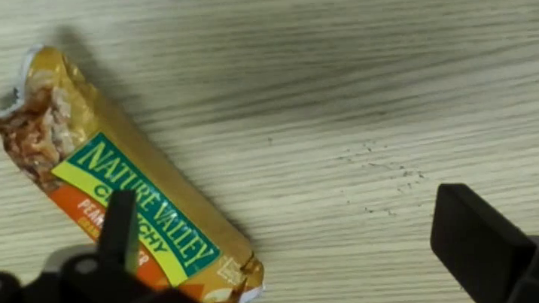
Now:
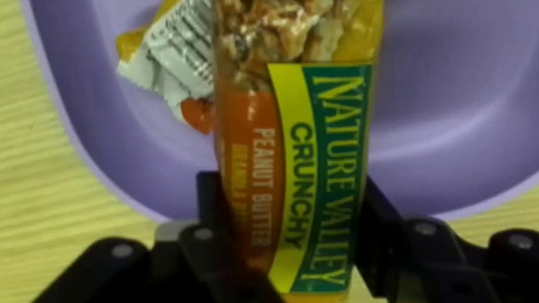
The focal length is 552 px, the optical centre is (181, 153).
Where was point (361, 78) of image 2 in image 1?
moved
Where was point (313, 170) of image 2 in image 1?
out of view
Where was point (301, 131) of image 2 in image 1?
out of view
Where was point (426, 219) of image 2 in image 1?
on the gripper
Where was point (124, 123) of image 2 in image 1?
out of view
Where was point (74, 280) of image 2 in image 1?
on the gripper
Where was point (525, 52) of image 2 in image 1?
out of view
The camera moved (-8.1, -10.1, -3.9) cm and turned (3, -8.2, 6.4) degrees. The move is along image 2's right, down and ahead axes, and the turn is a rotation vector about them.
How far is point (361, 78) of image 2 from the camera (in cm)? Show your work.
In image 1: it moved, so can't triangulate
Estimated depth: about 12.9 cm
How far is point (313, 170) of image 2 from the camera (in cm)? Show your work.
In image 1: out of view, so can't triangulate
Estimated depth: about 13.9 cm
